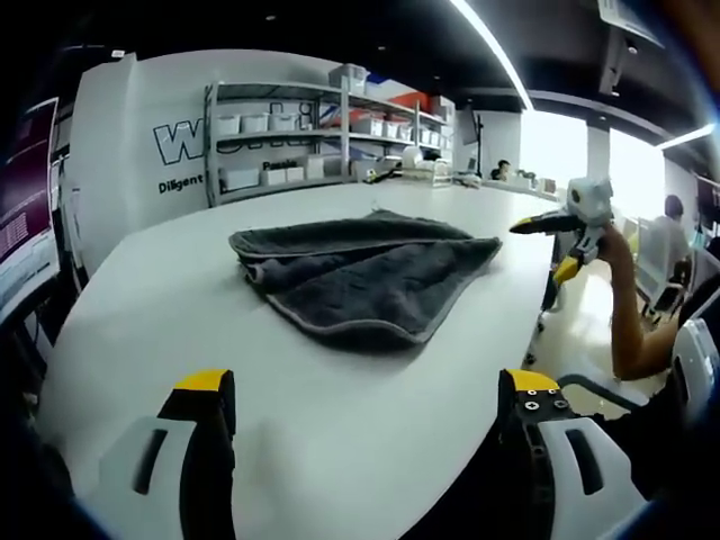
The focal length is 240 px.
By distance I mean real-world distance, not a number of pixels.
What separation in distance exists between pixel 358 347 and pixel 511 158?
254.07 inches

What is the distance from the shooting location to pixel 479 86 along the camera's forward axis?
3.494m

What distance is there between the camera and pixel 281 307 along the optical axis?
229mm

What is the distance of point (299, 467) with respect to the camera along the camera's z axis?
9.5 cm

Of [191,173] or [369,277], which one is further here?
[191,173]

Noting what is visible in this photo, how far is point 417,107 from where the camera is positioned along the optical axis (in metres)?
3.133

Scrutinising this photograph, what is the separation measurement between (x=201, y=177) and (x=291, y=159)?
120.0 centimetres

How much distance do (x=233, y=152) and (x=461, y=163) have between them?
5.058 metres

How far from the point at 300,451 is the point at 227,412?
0.059 metres

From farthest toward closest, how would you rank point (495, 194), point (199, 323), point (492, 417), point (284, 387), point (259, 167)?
point (259, 167) → point (495, 194) → point (199, 323) → point (284, 387) → point (492, 417)

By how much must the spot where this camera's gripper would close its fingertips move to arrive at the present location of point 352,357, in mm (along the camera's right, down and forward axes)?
(-7, 19, 55)

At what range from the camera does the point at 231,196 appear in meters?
1.986

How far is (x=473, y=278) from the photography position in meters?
0.292

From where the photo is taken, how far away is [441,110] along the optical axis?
166.80 inches

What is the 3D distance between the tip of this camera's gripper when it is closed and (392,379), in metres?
0.050

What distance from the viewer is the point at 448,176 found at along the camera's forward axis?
141.4cm

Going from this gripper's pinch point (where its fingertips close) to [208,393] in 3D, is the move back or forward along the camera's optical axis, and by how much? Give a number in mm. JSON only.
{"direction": "back", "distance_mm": 52}

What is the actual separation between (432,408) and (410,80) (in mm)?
5105

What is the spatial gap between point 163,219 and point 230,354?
8.878 ft

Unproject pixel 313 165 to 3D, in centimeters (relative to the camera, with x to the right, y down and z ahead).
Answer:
(-62.3, -123.9, 262.7)

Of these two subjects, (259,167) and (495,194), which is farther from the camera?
(259,167)

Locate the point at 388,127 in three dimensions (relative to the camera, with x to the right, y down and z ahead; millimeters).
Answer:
(339, -2056, 3020)

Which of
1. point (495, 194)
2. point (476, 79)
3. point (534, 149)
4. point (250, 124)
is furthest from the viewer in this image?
point (534, 149)

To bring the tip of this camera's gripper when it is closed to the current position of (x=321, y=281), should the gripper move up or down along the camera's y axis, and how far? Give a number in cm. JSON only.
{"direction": "up", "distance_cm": 3.8}

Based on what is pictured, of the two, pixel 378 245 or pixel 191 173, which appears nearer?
pixel 378 245

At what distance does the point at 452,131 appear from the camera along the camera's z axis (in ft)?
14.965

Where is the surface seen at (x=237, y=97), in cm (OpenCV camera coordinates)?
(-142.5, -192.5, 186.1)
